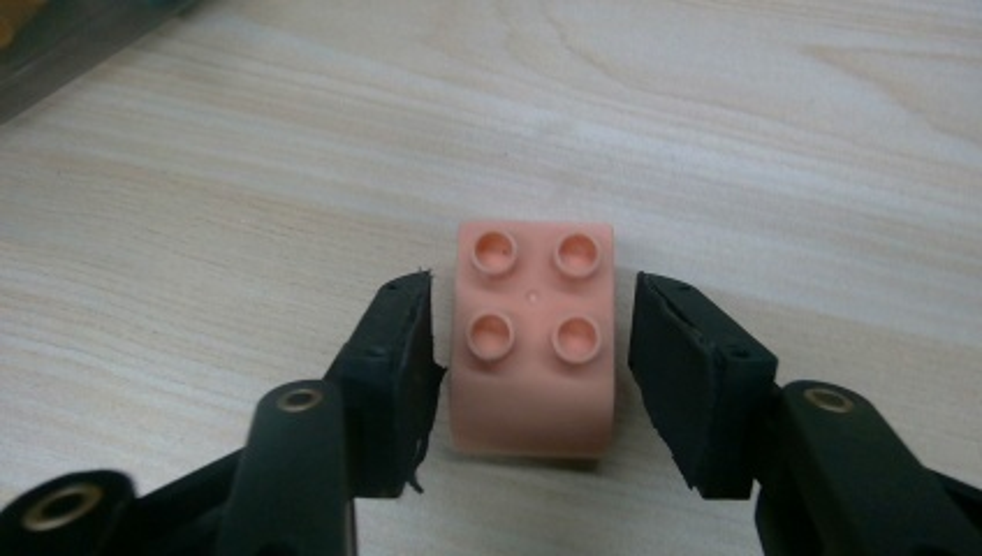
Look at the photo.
[INFO] the peach four-stud brick width: 28 mm.
